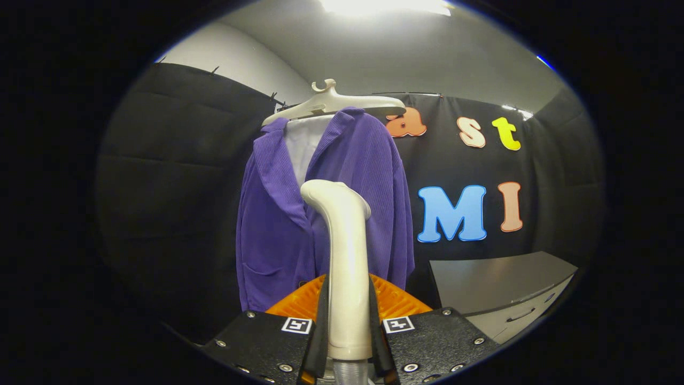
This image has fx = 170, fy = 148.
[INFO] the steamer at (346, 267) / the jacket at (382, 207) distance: 17cm.
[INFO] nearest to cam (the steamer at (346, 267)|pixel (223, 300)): The steamer at (346, 267).
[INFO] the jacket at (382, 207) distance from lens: 27cm.
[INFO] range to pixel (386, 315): 8cm.
